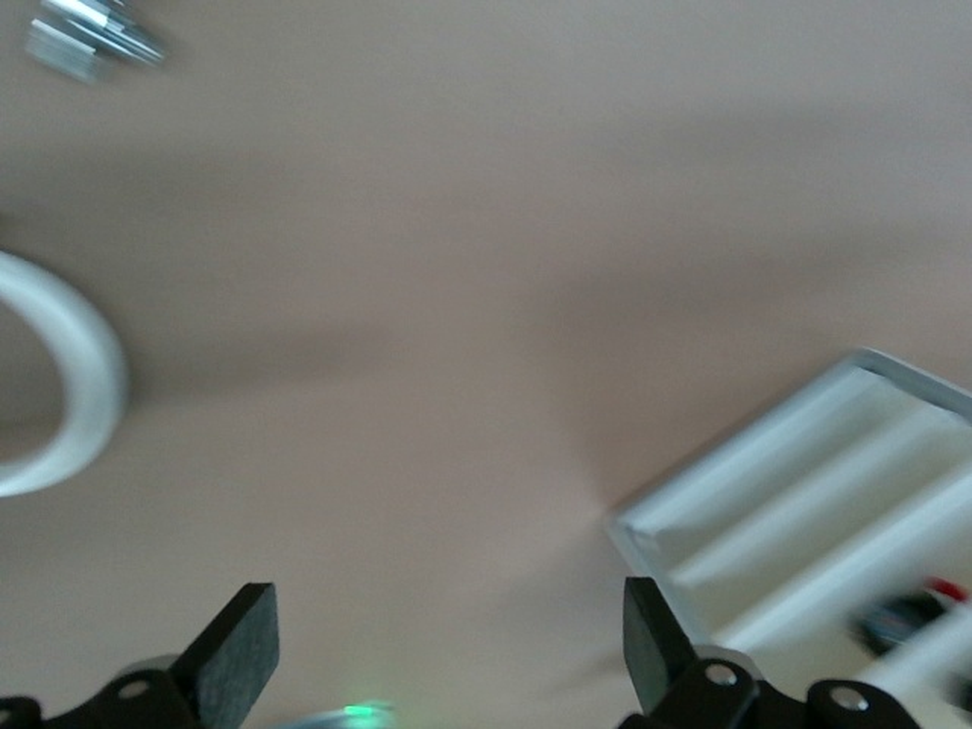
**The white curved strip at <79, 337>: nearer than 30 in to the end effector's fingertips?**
Yes.

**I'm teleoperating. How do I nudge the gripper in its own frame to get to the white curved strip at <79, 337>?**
9.2 in left; 2.6 in up; 7.4 in forward.

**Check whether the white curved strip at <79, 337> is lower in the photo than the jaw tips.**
No.

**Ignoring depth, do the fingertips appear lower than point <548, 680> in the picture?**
No.

